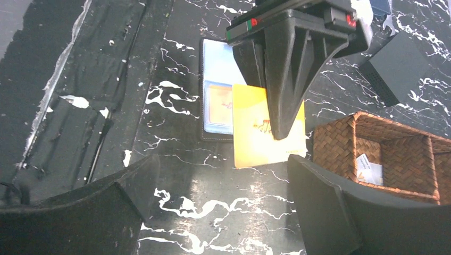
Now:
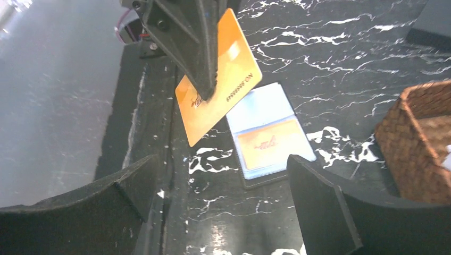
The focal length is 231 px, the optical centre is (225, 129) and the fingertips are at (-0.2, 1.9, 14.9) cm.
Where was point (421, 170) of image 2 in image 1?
[340, 173]
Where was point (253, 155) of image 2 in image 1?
[219, 111]
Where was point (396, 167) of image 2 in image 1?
[320, 163]
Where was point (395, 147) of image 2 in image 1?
[328, 149]
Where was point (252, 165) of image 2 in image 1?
[215, 120]
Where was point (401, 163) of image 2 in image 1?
[326, 162]
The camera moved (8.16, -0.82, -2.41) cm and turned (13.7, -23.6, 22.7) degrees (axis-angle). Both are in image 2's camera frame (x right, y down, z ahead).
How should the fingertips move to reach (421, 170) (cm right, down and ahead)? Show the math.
Same point in image 1: (340, 173)
Lens distortion: small
With the camera's turn undone = (340, 173) rotated by (-13.7, 23.6, -22.7) degrees = (543, 166)
Parallax in x = 543 - 421 = 122 px
Pixels from centre = 543 - 225 = 318 px
Depth = (focal length × move right - pixels from centre × move ahead) / parallax = (231 × 8.16 - 318 × (-2.41)) / 122 = (1884.96 - (-766.38)) / 122 = 2651.34 / 122 = 21.7 cm
Right of the camera ≈ 18.6 cm
Down from the camera ≈ 3.8 cm
From the fingertips = (right, down, depth) - fingertips = (18.6, 3.8, 21.7) - (-0.2, 1.9, 14.9) = (18.8, 1.9, 6.8) cm
Between the fingers? no
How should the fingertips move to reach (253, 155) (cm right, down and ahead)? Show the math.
Same point in image 1: (219, 111)
Lens distortion: small
With the camera's turn undone = (219, 111) rotated by (-13.7, 23.6, -22.7) degrees = (321, 151)
Parallax in x = 321 - 253 = 68 px
Pixels from centre = 321 - 225 = 96 px
Depth = (focal length × move right - pixels from centre × move ahead) / parallax = (231 × 8.16 - 96 × (-2.41)) / 68 = (1884.96 - (-231.36)) / 68 = 2116.32 / 68 = 31.1 cm
Right of the camera = (x - centre x) × depth / focal length = (253 - 225) × 31.1 / 231 = 3.8 cm
Down from the camera = (y - centre y) × depth / focal length = (155 - 129) × 31.1 / 231 = 3.5 cm
From the fingertips = (right, down, depth) - fingertips = (3.8, 3.5, 31.1) - (-0.2, 1.9, 14.9) = (4.0, 1.6, 16.2) cm
Between the fingers? no
